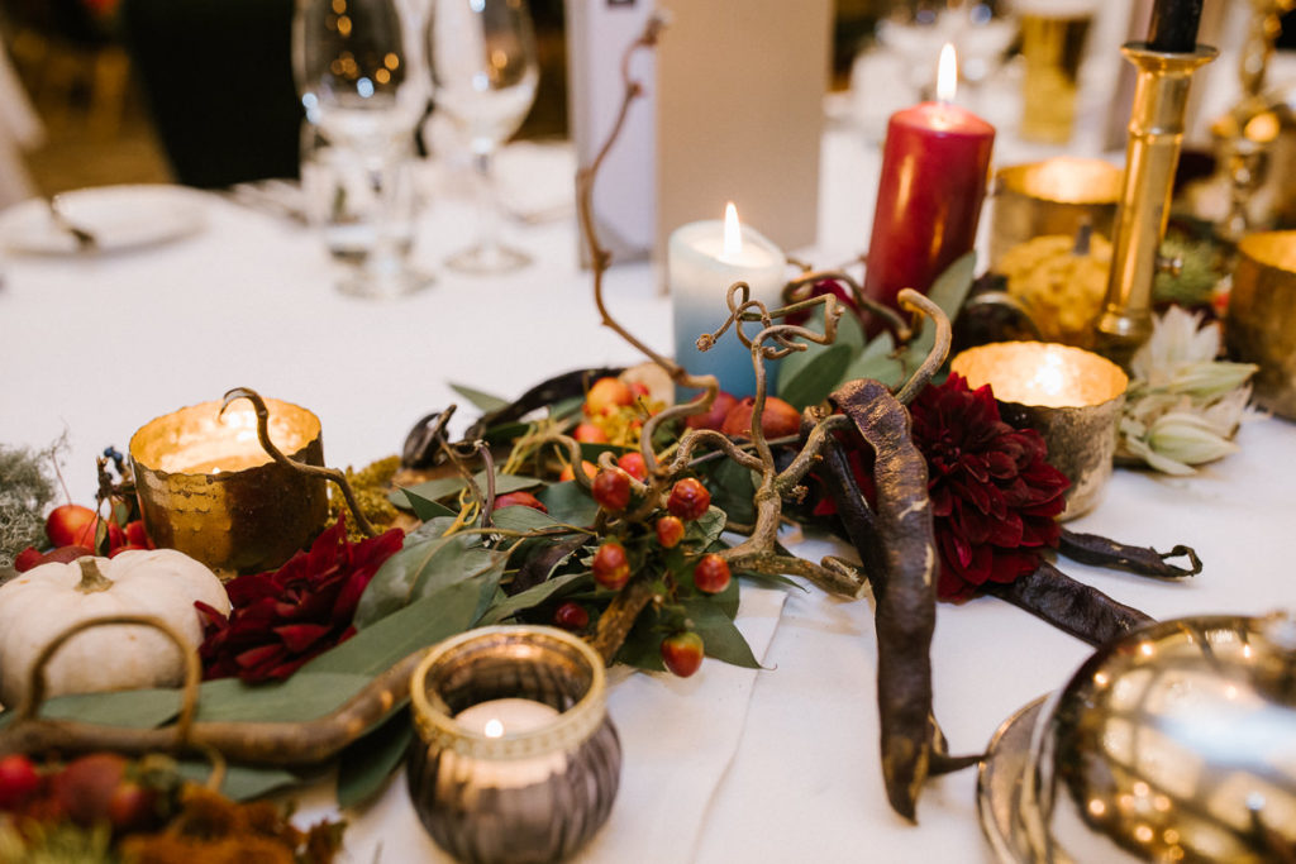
Q: The red pillar candle at (927, 191) length? Answer in mm. Number only.
A: 140
Q: Hey, how wide's the blue ombre candle at (710, 286)? Answer in mm. Number only.
A: 53
Q: length the burgundy dahlia at (982, 488) please
Answer in mm. Number only.
A: 93
Q: Grasp planning: width of the red pillar candle at (927, 191)? Answer in mm. Number only.
A: 53
